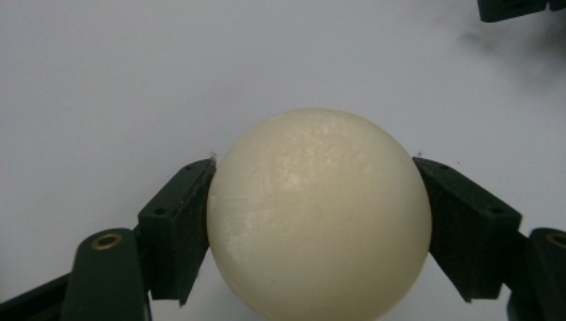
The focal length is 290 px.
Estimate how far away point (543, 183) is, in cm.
17.7
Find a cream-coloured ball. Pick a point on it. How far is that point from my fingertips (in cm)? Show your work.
Where the fingertips would meet: at (307, 179), depth ≈ 11.4 cm
Cream-coloured ball: at (319, 214), depth ≈ 7.2 cm
Forward = object depth - fingertip depth = 7.2 - 11.4 = -4.2 cm
Right of the fingertips ≈ 0.0 cm
Down from the fingertips ≈ 0.6 cm
Straight-line distance = sqrt(forward^2 + right^2 + down^2) = sqrt((-4.2)^2 + 0.0^2 + 0.6^2) = 4.2 cm
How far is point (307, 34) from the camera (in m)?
0.234
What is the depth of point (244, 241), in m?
0.074
